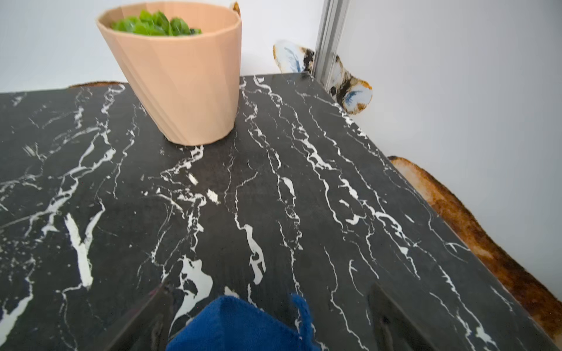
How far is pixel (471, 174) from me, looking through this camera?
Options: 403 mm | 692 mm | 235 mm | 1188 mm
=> 235 mm
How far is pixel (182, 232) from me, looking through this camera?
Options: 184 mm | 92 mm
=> 184 mm
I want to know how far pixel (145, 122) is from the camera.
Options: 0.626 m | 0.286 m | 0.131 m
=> 0.286 m
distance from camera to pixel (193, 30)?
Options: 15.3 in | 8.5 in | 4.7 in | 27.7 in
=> 8.5 in
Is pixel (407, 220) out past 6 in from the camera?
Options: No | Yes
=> Yes
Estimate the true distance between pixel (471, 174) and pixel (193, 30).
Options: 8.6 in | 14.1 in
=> 14.1 in
